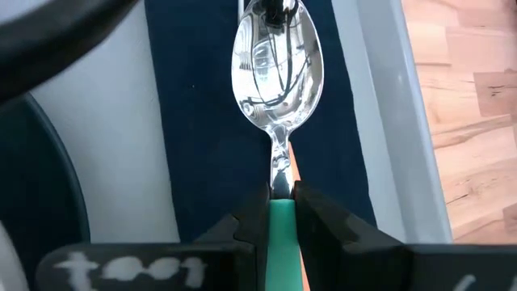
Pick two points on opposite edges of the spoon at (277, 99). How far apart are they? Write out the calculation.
Real size ≈ 3.6 cm
Edge pixels: (236, 99), (318, 99)
Size in the image = 318 - 236 = 82 px
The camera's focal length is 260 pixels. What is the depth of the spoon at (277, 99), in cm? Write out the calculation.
Distance from the camera = focal length * real size / size in the image = 260 * 3.6 / 82 = 11.4 cm
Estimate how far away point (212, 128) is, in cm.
13.7
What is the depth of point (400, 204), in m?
0.181
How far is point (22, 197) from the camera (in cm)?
9.2
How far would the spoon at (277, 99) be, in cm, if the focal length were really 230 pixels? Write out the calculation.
Distance from the camera = focal length * real size / size in the image = 230 * 3.6 / 82 = 10.1 cm
